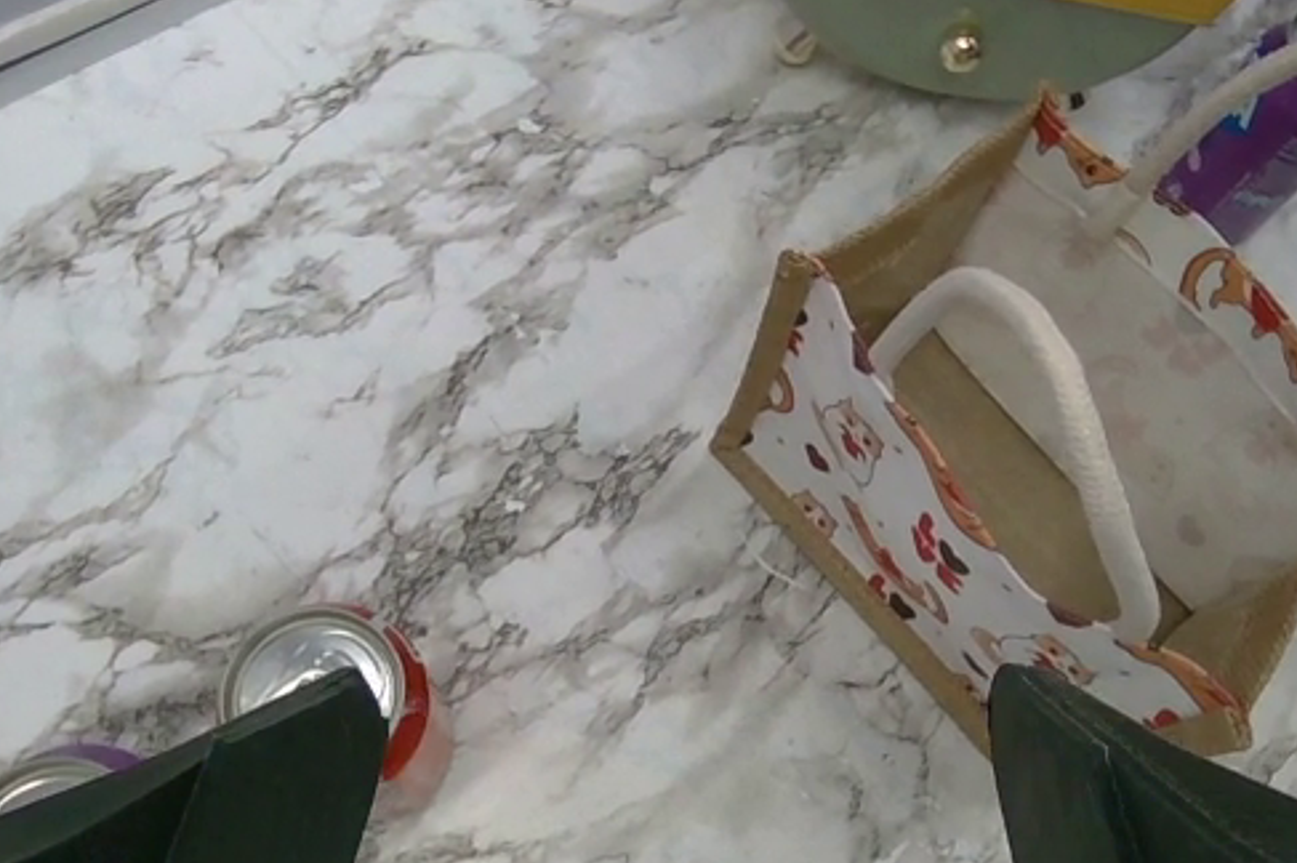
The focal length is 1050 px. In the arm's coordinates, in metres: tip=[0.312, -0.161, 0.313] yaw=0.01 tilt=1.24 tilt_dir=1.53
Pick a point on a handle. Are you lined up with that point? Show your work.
Handle: pixel (970, 286)
Where the gripper would land if lowered straight down: (600, 859)
Error right in the picture ≈ 0.077 m
Error up in the picture ≈ 0.119 m
Picture right, in the arm's axes = (cos(yaw), sin(yaw)) = (cos(0.01), sin(0.01)) = (1.000, 0.010)
Picture up, in the arm's axes = (-sin(yaw), cos(yaw)) = (-0.010, 1.000)
Move = error right · picture right + error up · picture up = 0.077 · (1.000, 0.010) + 0.119 · (-0.010, 1.000) = (0.076, 0.120) m
Goal = tip + move = (0.312, -0.161) + (0.076, 0.120) = (0.388, -0.041) m
Length of the move = √(0.076² + 0.120²) = 0.142 m
Lined up (within 0.02 m)? 0.142 ≥ 0.02, so no
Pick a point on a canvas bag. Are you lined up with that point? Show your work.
Canvas bag: pixel (869, 440)
Where the gripper would land if lowered straight down: (600, 859)
Error right in the picture ≈ 0.083 m
Error up in the picture ≈ 0.132 m
Picture right, in the arm's axes = (cos(yaw), sin(yaw)) = (cos(0.01), sin(0.01)) = (1.000, 0.010)
Picture up, in the arm's axes = (-sin(yaw), cos(yaw)) = (-0.010, 1.000)
Move = error right · picture right + error up · picture up = 0.083 · (1.000, 0.010) + 0.132 · (-0.010, 1.000) = (0.082, 0.133) m
Goal = tip + move = (0.312, -0.161) + (0.082, 0.133) = (0.394, -0.028) m
Length of the move = √(0.082² + 0.133²) = 0.156 m
Lined up (within 0.02 m)? 0.156 ≥ 0.02, so no
